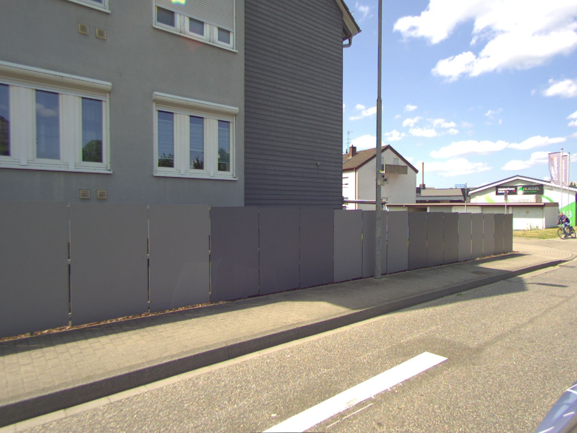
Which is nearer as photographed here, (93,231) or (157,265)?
(93,231)

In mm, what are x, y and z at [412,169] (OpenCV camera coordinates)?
(18164, -6673, 52350)

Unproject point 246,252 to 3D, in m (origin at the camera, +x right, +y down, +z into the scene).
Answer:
(-0.67, 0.56, 5.79)

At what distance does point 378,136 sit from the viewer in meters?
7.65

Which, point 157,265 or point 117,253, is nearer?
point 117,253

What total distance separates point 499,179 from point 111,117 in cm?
5231

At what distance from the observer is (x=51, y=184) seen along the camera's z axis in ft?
18.7

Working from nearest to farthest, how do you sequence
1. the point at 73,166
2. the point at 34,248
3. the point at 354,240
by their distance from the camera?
the point at 34,248 < the point at 73,166 < the point at 354,240

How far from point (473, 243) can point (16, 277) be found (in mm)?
11303

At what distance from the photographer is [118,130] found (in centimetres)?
627

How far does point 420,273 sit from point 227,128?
5417mm

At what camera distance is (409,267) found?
8821 millimetres

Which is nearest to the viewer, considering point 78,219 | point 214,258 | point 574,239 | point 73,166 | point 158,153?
point 78,219

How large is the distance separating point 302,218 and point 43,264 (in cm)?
393

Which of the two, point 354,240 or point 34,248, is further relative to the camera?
point 354,240

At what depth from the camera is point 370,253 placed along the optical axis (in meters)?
7.82

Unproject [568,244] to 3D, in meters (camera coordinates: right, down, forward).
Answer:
(14.40, 1.36, 18.34)

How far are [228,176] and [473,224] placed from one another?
7957 mm

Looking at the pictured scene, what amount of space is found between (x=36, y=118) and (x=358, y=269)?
20.9 ft

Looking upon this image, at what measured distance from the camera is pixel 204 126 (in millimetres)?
7282

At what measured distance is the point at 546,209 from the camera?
32.4 meters

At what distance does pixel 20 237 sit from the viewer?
12.8ft

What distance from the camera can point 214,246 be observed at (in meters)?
5.41
